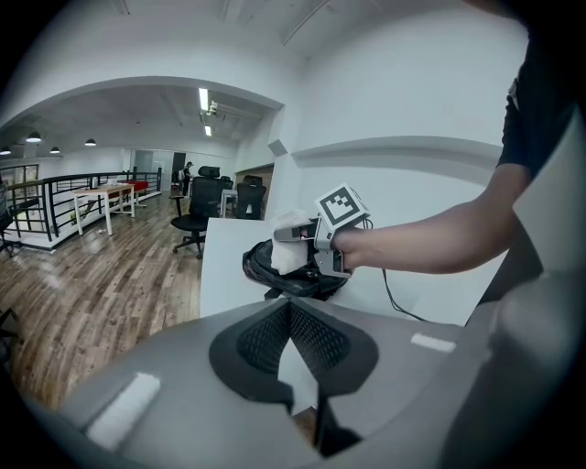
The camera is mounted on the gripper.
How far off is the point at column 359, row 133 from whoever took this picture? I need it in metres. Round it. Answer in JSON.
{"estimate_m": 0.80}

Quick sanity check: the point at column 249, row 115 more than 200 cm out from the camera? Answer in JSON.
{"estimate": true}

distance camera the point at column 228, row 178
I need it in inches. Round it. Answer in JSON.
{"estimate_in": 158}

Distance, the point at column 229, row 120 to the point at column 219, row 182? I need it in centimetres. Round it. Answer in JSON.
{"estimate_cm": 371}

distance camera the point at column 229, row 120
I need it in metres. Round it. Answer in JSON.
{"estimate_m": 3.67}

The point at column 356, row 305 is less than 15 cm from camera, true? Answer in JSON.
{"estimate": false}

